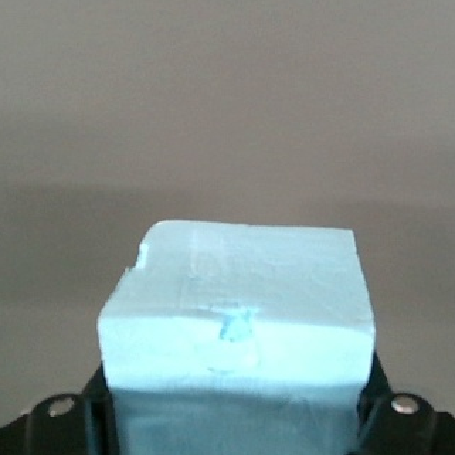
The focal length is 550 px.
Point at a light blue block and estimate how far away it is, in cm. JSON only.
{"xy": [236, 329], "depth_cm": 12.0}
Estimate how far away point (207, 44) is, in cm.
31.0
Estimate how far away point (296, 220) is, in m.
0.34
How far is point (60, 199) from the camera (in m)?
0.33
